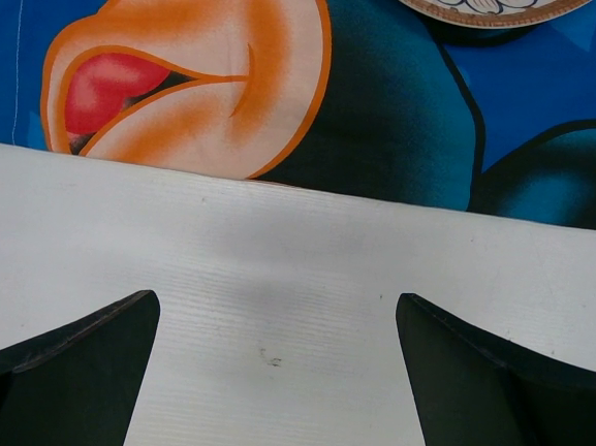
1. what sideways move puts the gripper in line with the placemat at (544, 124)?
163 millimeters to the right
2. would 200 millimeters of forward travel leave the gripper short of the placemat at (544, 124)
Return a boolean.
false
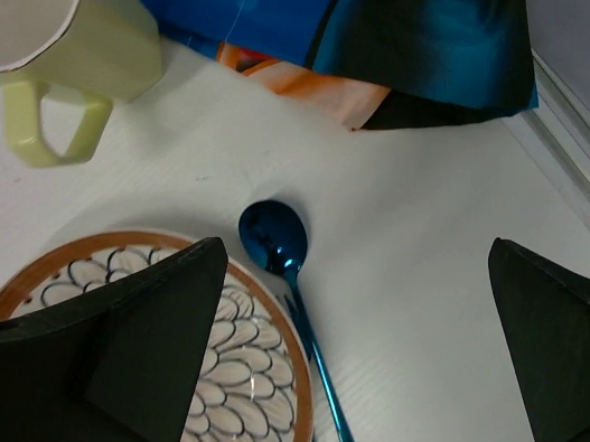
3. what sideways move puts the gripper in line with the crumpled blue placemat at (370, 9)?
8 millimeters to the right
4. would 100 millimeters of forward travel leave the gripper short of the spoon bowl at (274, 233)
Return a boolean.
false
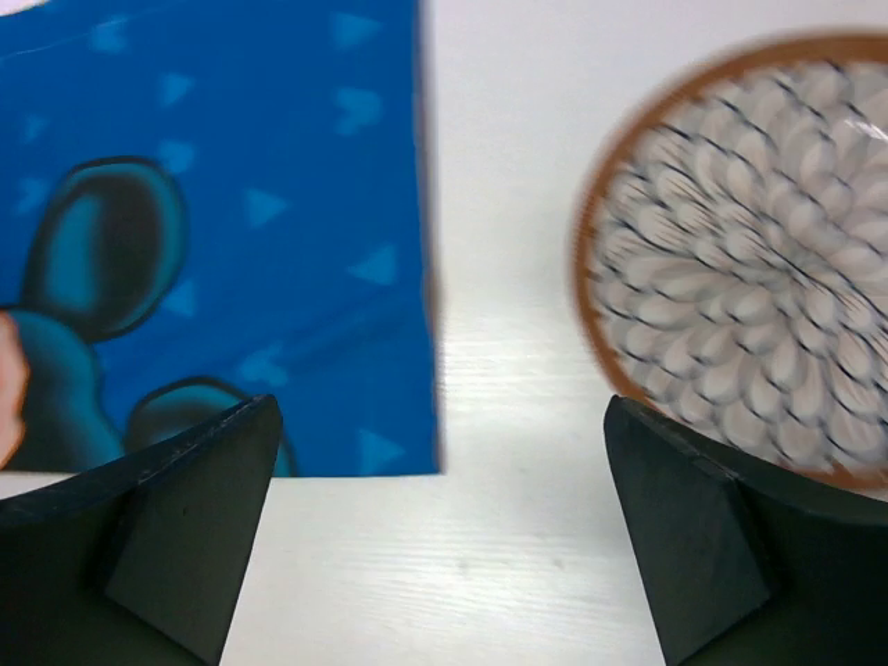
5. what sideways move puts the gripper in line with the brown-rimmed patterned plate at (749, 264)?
155 millimeters to the right
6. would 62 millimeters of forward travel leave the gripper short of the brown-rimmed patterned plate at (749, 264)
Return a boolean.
true
